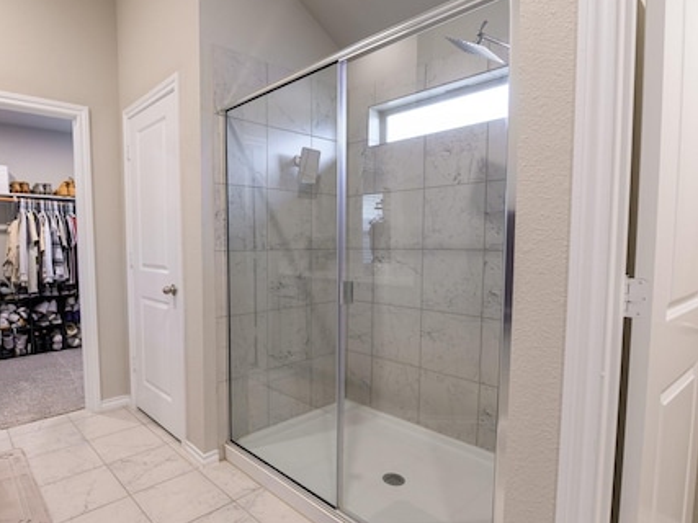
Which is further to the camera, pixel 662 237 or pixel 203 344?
pixel 203 344

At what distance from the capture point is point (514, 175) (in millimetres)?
1185

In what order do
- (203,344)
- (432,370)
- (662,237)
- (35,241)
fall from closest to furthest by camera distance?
1. (662,237)
2. (203,344)
3. (432,370)
4. (35,241)

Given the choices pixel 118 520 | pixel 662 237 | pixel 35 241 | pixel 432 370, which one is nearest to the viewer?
pixel 662 237

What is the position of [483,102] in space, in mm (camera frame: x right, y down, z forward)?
(649, -810, 2253)

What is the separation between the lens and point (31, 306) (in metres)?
3.85

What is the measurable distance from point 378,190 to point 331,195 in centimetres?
43

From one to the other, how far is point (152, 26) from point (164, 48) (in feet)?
0.73

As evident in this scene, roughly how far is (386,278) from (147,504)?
180cm

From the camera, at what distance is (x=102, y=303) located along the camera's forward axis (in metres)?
2.60

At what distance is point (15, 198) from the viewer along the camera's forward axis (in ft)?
11.9

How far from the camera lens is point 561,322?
0.97 meters

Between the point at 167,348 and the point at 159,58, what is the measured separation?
173cm

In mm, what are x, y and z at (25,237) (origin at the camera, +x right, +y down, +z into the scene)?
(-3306, -244, 3625)

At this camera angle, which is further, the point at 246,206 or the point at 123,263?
the point at 123,263

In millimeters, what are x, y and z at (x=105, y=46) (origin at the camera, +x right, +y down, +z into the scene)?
(-1667, -1463, 2547)

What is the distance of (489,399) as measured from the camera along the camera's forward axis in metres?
2.36

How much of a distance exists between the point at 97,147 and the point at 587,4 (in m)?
2.73

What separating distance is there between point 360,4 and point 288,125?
0.85 metres

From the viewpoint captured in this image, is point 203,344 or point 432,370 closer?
point 203,344

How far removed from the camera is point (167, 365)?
7.65 ft

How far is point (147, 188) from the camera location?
2.42m

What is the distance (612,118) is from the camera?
925mm
